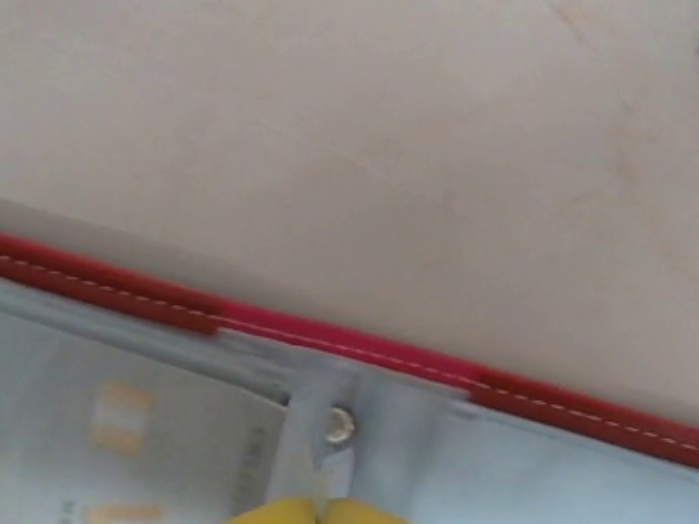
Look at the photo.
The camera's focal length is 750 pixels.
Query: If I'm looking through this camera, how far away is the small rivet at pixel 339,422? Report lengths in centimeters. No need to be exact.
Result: 12 centimeters
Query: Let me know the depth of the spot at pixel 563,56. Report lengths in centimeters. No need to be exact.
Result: 12 centimeters
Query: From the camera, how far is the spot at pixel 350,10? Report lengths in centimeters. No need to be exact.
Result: 12 centimeters
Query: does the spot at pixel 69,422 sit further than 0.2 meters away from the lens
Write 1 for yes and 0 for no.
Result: 0
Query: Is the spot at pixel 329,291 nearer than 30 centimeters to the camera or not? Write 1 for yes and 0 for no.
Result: 1
